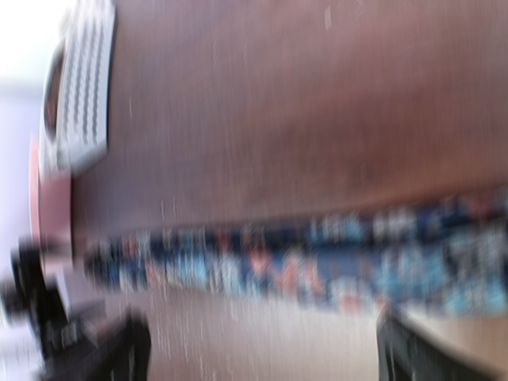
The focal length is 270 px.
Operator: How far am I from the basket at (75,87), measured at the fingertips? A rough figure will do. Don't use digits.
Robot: forty centimetres
